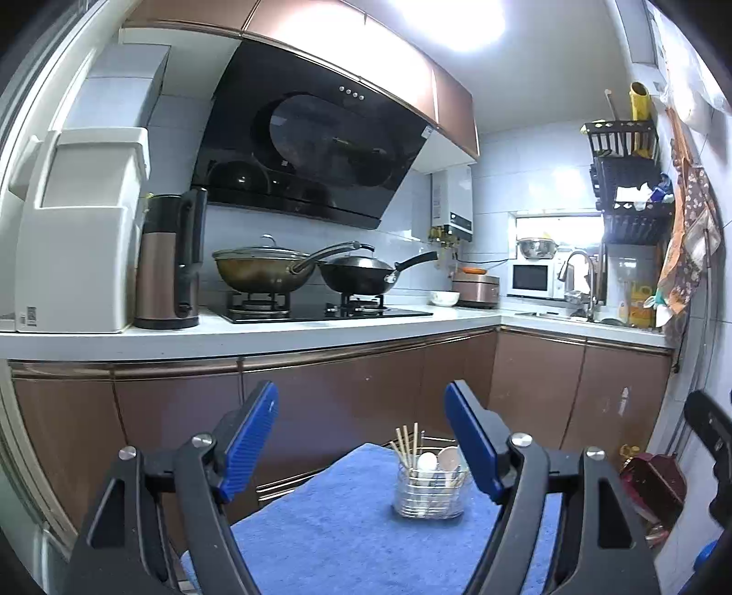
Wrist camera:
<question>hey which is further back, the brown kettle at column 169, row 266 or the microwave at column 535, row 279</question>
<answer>microwave</answer>
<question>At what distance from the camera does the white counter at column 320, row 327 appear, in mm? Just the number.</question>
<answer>597</answer>
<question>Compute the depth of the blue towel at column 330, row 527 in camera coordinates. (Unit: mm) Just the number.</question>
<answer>395</answer>
